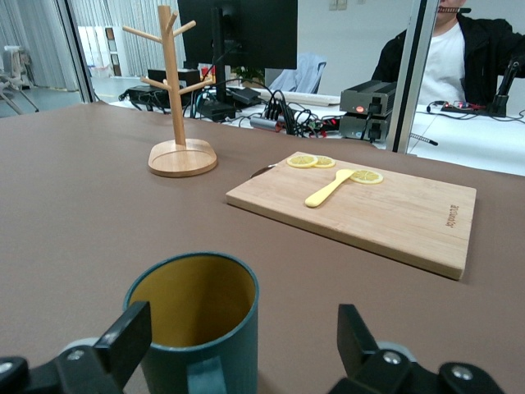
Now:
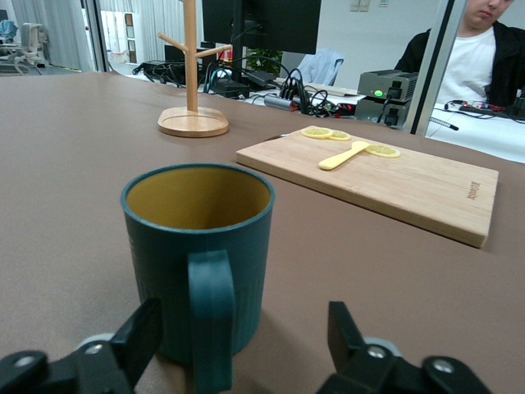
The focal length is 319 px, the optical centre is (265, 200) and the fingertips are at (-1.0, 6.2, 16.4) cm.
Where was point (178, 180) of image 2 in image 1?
[171, 271]
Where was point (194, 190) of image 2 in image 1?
[187, 277]
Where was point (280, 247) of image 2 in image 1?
[273, 299]
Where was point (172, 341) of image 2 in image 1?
out of view
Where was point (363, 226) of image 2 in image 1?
[350, 266]
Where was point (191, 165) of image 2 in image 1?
[182, 255]
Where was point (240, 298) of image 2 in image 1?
[236, 384]
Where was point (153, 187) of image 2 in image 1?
[151, 283]
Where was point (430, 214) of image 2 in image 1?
[411, 250]
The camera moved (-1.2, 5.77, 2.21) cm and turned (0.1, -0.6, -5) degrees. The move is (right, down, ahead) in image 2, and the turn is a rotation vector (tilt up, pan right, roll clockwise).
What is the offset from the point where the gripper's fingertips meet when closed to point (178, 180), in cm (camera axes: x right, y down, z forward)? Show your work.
Same point in image 1: (171, 271)
Lens distortion: small
With the camera's turn undone = (171, 271) rotated by (-0.1, 0.6, 5) degrees = (169, 263)
Parallax in y = 263 - 180 = 83 px
Pixels from centre = 263 - 200 = 63 px
Depth = (focal length * move down - pixels from centre * move ahead) / parallax = (319 * 5.77 - 63 * 2.21) / 83 = (1840.63 - 139.23) / 83 = 1701.4 / 83 = 20.5 cm
Right of the camera = (x - centre x) * depth / focal length = (178 - 265) * 20.5 / 319 = -5.6 cm
Down from the camera = (y - centre y) * depth / focal length = (180 - 200) * 20.5 / 319 = -1.3 cm
Offset = (right, down, depth) - fingertips = (-5.6, -1.3, 20.5) - (-1.0, 6.2, 16.4) = (-4.6, -7.5, 4.1) cm
Between the fingers? no
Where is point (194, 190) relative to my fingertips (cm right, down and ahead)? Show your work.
Same point in image 1: (187, 277)
Lens distortion: small
With the camera's turn undone = (187, 277) rotated by (-0.1, 0.6, 5) degrees = (184, 270)
Parallax in y = 270 - 190 = 80 px
Pixels from centre = 270 - 200 = 70 px
Depth = (focal length * move down - pixels from centre * move ahead) / parallax = (319 * 5.77 - 70 * 2.21) / 80 = (1840.63 - 154.7) / 80 = 1685.93 / 80 = 21.1 cm
Right of the camera = (x - centre x) * depth / focal length = (194 - 265) * 21.1 / 319 = -4.7 cm
Down from the camera = (y - centre y) * depth / focal length = (190 - 200) * 21.1 / 319 = -0.7 cm
Offset = (right, down, depth) - fingertips = (-4.7, -0.7, 21.1) - (-1.0, 6.2, 16.4) = (-3.7, -6.9, 4.7) cm
Between the fingers? no
